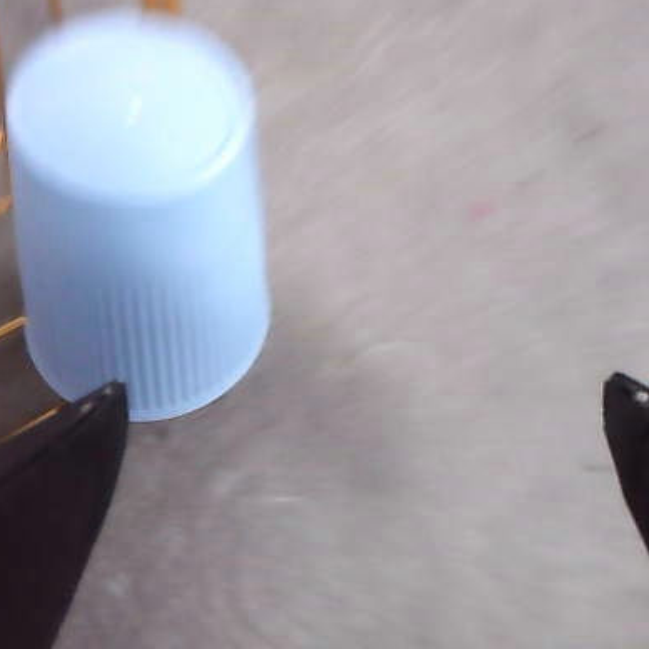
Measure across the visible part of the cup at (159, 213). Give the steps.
Physical size ≈ 6.6 cm
Edge pixels: (14, 225), (263, 205)
Size in pixels = sqrt((263 - 14)^2 + (225 - 205)^2) = 250 px
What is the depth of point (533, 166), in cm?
40.4
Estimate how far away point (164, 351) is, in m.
0.223
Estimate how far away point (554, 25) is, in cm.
46.4
